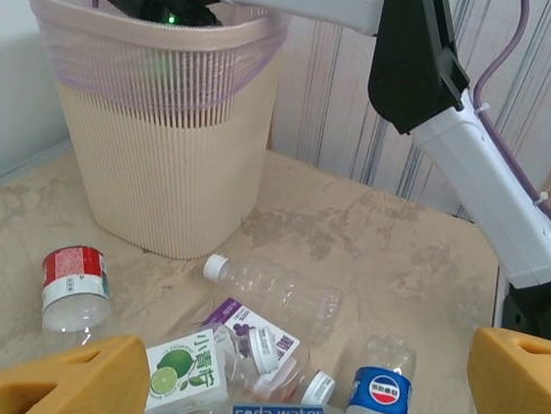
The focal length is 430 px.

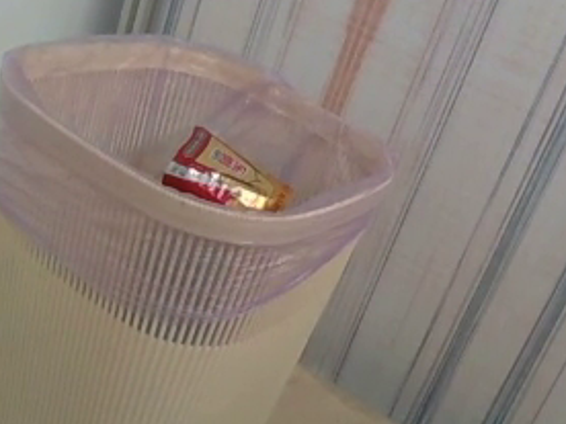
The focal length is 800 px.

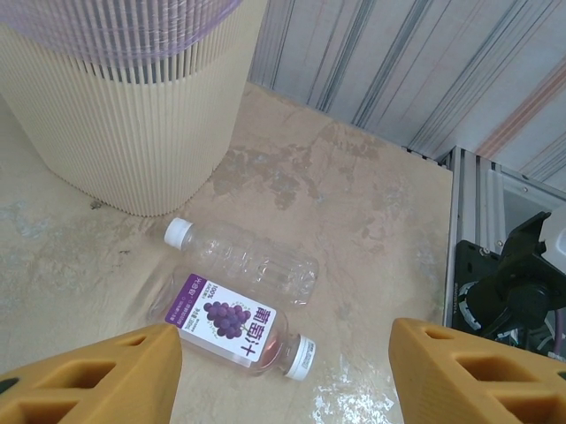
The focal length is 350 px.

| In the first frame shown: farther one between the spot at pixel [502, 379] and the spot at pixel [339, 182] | the spot at pixel [339, 182] |
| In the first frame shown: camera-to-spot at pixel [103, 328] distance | 46.8 cm |
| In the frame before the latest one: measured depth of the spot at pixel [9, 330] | 56.2 cm |
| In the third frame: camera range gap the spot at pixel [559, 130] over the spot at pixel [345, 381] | 19.0 cm |
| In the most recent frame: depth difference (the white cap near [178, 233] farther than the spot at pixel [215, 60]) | 7.4 cm |
